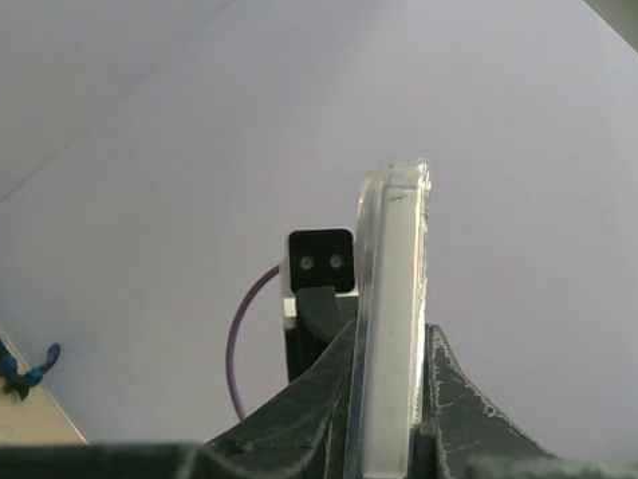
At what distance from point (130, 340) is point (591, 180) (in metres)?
0.701

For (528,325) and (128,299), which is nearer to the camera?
(528,325)

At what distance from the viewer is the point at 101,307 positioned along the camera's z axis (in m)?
0.908

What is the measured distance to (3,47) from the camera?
74.4cm

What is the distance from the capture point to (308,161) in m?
0.864

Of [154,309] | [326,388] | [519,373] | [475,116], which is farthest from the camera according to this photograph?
[154,309]

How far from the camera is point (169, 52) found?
0.926 meters

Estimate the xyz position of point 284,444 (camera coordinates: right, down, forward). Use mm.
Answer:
(-4, 26, 76)

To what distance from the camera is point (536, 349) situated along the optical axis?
75.6 cm

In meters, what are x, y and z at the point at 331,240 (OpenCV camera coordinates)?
(0.009, 0.001, 0.369)

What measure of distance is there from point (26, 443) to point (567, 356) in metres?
0.679

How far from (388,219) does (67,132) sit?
0.916m

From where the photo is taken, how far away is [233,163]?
0.890 metres

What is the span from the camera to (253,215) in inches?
34.37

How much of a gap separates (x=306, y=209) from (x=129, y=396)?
1.197 feet

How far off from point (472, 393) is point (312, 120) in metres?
0.804

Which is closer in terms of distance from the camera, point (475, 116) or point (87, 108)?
point (475, 116)

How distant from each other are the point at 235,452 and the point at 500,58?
848 millimetres

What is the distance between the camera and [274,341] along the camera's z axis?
842 mm

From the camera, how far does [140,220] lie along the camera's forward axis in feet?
2.992

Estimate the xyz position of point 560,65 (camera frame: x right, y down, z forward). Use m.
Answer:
(0.353, -0.257, 0.796)

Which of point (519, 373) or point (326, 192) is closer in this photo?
point (519, 373)

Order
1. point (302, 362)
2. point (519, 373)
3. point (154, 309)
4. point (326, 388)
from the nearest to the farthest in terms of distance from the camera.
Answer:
point (326, 388) → point (302, 362) → point (519, 373) → point (154, 309)
